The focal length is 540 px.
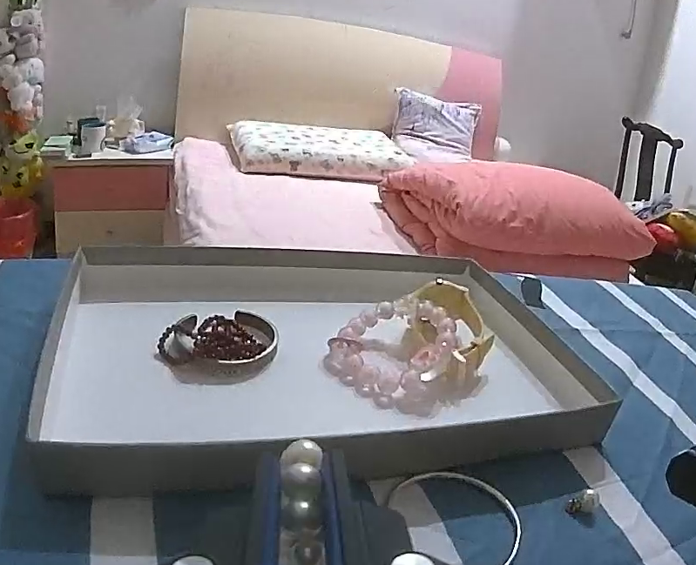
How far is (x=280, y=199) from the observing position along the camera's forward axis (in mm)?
1594

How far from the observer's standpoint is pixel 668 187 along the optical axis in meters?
2.516

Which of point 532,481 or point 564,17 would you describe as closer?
point 532,481

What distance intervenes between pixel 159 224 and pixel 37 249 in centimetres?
54.2

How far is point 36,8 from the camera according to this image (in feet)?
5.172

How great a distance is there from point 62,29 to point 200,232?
4.193 ft

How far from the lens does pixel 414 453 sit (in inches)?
9.79

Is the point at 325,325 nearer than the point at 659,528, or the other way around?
the point at 659,528

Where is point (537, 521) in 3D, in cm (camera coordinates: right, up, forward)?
(10.0, -11.9, 24.2)

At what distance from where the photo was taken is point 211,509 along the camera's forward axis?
214 millimetres

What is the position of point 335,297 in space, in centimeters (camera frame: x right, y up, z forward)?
(-1.0, -1.1, 41.9)

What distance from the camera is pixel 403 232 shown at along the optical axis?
1560 mm

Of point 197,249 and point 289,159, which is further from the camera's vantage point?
point 289,159

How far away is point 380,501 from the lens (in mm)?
239

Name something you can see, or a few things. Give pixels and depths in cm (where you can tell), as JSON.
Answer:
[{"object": "yellow watch", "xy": [456, 325]}, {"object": "white pearl bracelet", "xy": [301, 551]}, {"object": "shallow grey tray", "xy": [165, 464], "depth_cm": 20.4}, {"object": "silver bangle", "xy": [260, 359]}, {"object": "pink bead bracelet", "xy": [382, 368]}]

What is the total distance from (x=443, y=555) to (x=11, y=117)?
2116 millimetres

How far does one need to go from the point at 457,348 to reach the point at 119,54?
2.094 m

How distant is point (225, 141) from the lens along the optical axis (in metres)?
2.123
